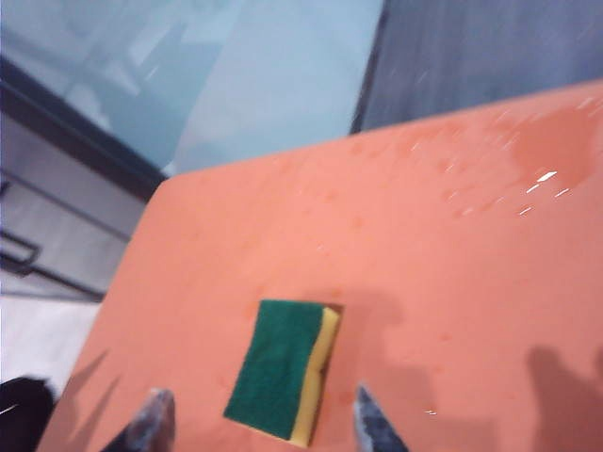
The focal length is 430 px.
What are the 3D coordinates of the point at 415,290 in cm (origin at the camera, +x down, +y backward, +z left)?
(5.2, -34.0, -8.6)

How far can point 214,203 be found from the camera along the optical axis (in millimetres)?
563

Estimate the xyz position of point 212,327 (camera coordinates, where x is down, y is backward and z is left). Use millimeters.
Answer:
(107, -447, 98)

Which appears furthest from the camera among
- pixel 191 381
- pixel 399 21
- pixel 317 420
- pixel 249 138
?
pixel 399 21

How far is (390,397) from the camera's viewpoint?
30.7 centimetres

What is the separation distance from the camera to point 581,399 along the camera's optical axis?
24.5 cm

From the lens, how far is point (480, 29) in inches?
59.67

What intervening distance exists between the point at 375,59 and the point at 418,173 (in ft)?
4.941

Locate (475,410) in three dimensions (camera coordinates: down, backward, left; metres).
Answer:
(0.118, -0.273, -0.107)

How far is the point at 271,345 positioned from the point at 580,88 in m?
0.331

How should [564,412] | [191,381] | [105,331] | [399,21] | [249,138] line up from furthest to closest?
1. [399,21]
2. [249,138]
3. [105,331]
4. [191,381]
5. [564,412]

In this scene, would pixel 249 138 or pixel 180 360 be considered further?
pixel 249 138

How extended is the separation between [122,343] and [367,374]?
330mm

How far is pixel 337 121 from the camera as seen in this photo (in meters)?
1.474

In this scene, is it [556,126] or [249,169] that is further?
[249,169]

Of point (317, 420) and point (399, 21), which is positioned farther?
point (399, 21)

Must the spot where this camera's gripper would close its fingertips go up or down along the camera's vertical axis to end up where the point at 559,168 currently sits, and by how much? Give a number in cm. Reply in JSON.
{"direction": "up", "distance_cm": 8.0}

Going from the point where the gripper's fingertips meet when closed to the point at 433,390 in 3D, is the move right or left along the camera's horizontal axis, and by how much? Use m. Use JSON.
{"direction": "right", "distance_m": 0.095}

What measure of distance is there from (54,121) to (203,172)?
264 mm

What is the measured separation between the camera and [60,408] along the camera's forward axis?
20.52 inches

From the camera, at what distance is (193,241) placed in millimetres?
546

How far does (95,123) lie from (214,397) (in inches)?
21.19

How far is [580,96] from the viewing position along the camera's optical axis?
1.143 feet

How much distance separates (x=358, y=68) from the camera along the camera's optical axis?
164.3cm

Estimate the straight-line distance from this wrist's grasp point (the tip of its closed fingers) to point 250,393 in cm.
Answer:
26.8

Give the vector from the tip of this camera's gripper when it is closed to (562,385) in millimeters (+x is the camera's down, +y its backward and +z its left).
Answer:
(58, -158, -160)

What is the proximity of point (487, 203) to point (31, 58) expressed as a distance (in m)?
0.678
